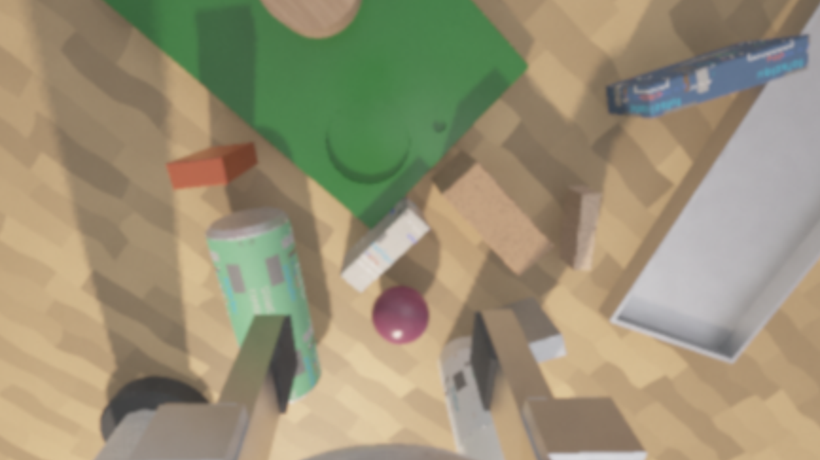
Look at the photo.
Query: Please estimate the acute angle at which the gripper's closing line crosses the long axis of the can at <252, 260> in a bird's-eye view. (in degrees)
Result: 84
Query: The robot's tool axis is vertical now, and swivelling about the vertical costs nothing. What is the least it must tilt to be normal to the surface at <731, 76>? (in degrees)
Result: 0
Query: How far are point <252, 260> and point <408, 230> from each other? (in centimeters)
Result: 9.8
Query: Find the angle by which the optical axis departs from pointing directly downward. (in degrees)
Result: 20
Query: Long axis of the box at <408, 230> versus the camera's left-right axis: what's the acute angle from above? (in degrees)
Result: 44
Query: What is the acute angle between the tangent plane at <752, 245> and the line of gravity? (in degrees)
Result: 90
